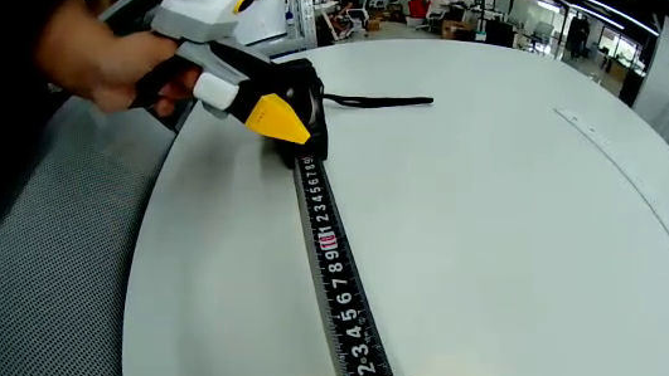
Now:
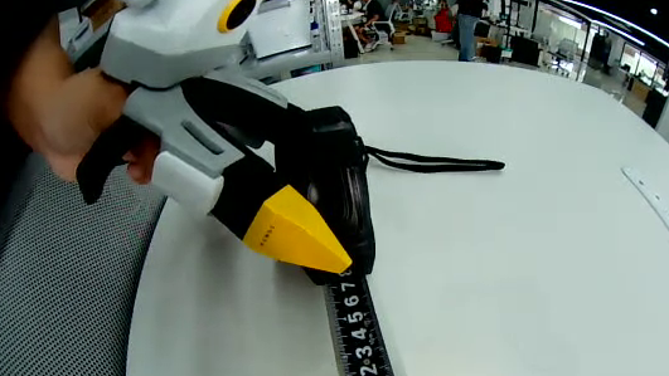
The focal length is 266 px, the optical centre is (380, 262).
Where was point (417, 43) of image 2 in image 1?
[391, 29]
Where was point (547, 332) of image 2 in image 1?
[461, 188]
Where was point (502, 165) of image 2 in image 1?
[431, 99]
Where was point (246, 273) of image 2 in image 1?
[239, 172]
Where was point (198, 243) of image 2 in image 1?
[201, 165]
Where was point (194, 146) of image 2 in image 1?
[223, 70]
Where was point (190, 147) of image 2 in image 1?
[221, 70]
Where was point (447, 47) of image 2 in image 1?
[422, 31]
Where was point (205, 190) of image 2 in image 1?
[229, 92]
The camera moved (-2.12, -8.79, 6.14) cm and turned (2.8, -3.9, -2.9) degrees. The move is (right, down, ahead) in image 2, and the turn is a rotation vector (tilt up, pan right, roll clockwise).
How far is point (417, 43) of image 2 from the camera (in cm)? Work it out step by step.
In image 1: (391, 29)
Lens distortion: too large to triangulate
Depth ≈ 334.1 cm
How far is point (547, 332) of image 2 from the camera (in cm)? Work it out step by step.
In image 1: (461, 188)
Lens distortion: too large to triangulate
Depth ≈ 13.5 cm
